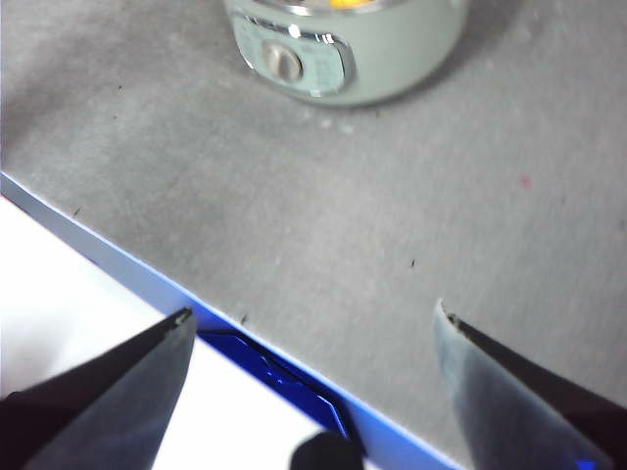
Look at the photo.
Sideways move to line up with the pot at x=392, y=50, please. -> 6.1 centimetres to the right
How far away from the viewer does the pot at x=392, y=50 sit? -> 37.7 centimetres
